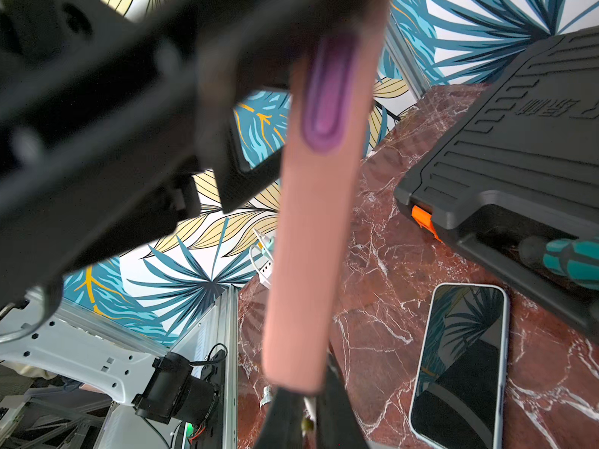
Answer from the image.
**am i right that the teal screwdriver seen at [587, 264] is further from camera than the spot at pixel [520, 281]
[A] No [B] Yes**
[A] No

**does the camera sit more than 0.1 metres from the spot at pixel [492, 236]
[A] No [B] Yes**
[B] Yes

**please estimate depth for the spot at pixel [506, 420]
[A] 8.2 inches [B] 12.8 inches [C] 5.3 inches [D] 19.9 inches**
[A] 8.2 inches

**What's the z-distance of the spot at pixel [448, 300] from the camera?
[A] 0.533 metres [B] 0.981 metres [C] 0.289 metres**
[C] 0.289 metres

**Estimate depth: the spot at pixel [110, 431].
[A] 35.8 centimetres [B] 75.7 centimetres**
[B] 75.7 centimetres

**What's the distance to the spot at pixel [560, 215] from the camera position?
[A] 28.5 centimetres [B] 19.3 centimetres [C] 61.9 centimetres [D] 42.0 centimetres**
[B] 19.3 centimetres

